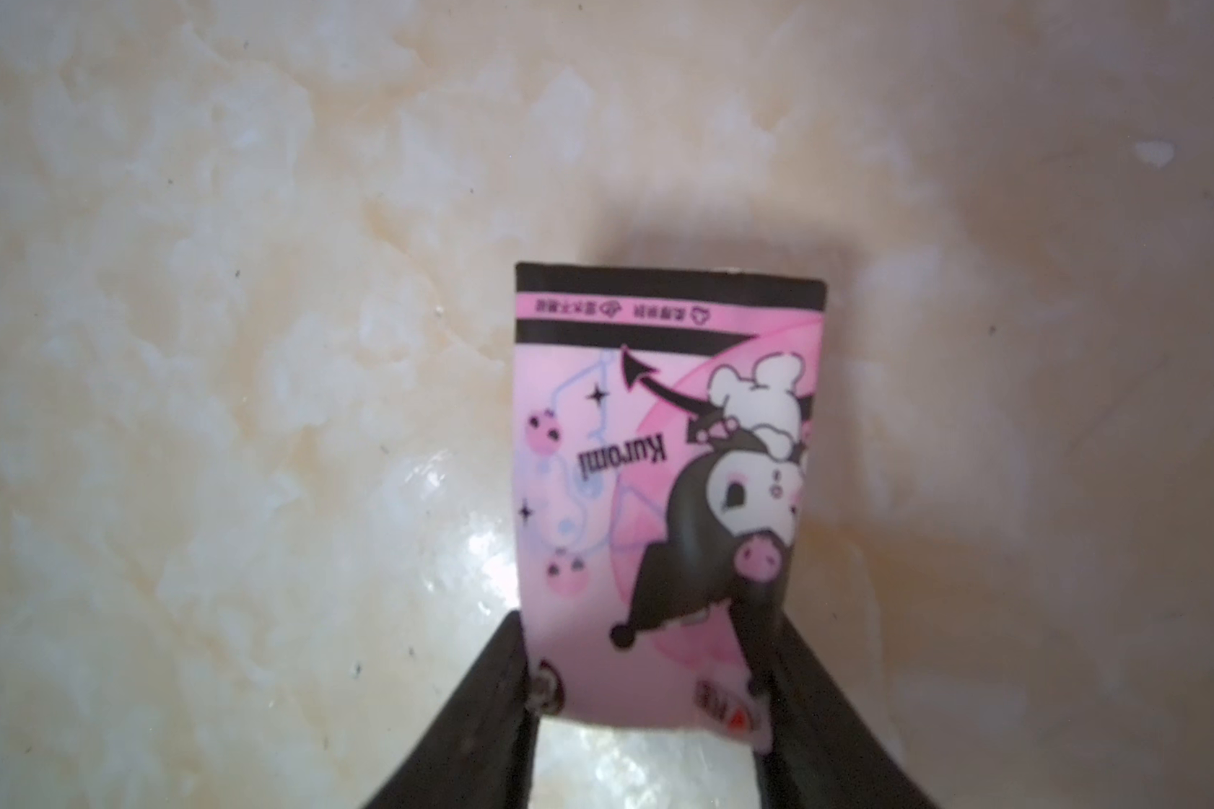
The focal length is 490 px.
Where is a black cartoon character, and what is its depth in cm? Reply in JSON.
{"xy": [731, 504], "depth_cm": 7.5}
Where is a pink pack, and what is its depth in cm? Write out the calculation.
Pixel: (664, 365)
Opposite edges: (513, 488), (798, 516)
Size in the image = √((798 − 513)² + (516 − 488)²) = 286 px
Physical size ≈ 4.6 cm
Distance from the camera = focal length × physical size / size in the image = 490 × 4.6 / 286 = 7.9 cm
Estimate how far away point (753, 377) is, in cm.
7.6
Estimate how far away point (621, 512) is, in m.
0.077
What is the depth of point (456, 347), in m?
0.113
